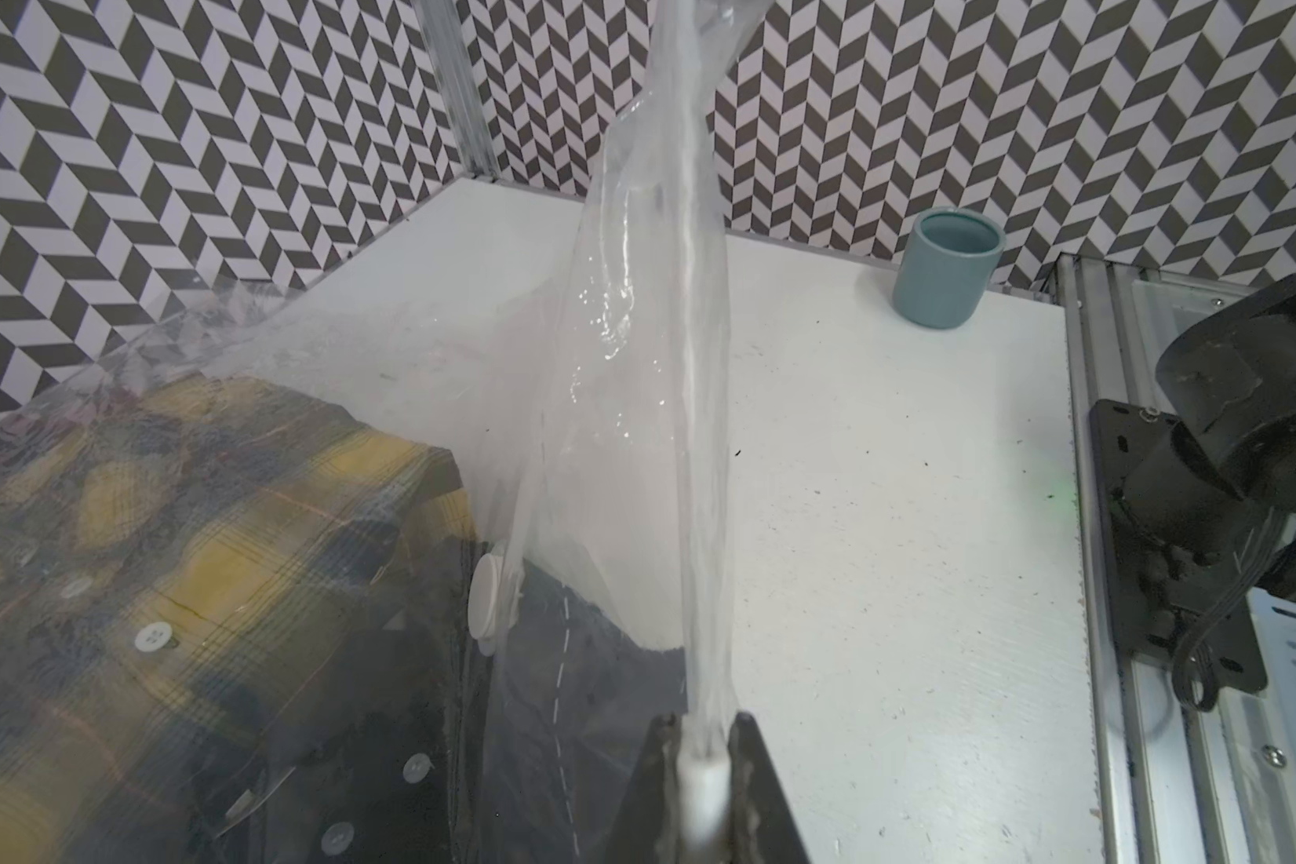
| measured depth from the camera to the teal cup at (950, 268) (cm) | 43.0 |
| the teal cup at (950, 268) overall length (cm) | 10.1 |
